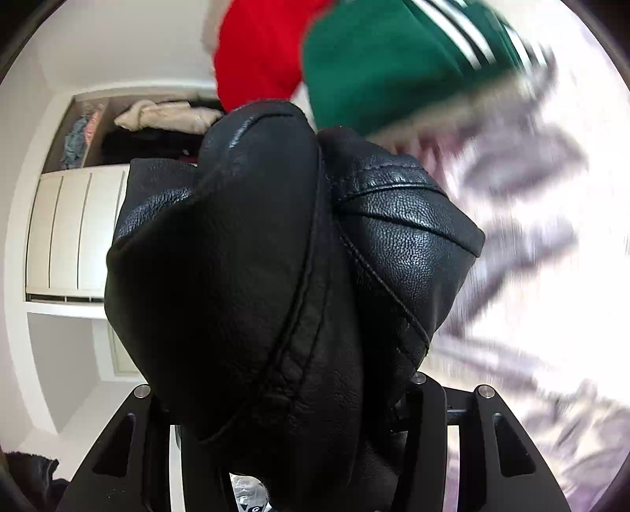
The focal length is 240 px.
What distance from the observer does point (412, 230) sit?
0.242 feet

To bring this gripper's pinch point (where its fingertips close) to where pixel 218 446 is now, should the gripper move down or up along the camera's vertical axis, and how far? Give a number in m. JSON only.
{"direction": "down", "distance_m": 0.025}

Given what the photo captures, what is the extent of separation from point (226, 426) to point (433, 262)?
8.5 centimetres

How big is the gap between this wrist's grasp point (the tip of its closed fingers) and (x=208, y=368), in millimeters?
77

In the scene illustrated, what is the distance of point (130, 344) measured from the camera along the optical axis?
5.5 centimetres

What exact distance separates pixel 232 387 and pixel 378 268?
0.057 metres

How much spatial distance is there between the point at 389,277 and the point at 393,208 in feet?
0.073

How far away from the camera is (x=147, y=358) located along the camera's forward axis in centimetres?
5.6

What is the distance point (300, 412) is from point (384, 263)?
5.4 centimetres

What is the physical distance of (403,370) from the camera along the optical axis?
7.6 cm

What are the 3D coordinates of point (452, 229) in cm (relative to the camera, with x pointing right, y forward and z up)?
(4.8, 7.5, 1.3)

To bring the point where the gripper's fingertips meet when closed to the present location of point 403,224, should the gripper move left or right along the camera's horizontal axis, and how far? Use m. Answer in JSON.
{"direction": "right", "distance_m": 0.028}

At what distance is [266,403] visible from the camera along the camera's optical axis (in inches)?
2.50

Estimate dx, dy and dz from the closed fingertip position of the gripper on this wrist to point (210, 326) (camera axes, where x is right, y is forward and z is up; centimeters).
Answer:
(-2.8, -7.2, 2.1)

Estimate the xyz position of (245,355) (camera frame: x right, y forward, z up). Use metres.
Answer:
(-0.018, 0.062, -0.025)

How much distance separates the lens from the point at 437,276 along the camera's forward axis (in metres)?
0.074

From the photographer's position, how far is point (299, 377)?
0.065m

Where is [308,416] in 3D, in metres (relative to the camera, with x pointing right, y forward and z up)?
(-0.001, 0.066, -0.047)

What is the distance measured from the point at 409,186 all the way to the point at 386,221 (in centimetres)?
1.6

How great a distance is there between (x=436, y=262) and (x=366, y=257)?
24 millimetres

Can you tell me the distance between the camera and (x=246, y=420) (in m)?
0.062

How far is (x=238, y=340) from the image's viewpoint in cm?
6.1
